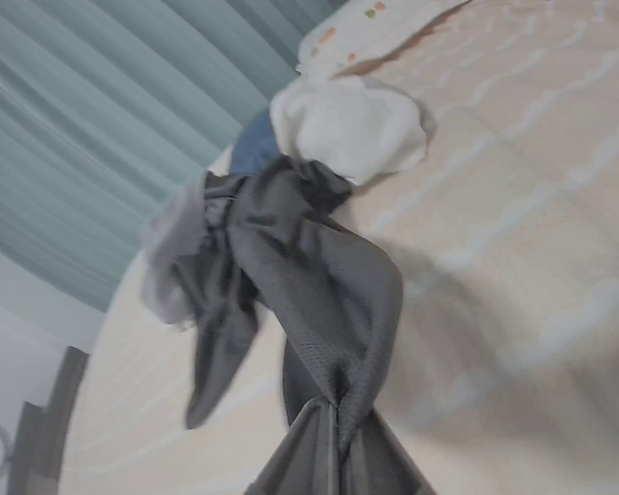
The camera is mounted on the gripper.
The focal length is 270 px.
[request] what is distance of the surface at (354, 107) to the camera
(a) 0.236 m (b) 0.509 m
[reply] (a) 0.236 m
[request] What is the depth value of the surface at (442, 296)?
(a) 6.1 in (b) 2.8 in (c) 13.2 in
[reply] (a) 6.1 in
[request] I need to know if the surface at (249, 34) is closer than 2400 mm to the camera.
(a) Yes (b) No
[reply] (a) Yes
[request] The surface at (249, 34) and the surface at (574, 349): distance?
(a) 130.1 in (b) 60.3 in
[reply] (b) 60.3 in
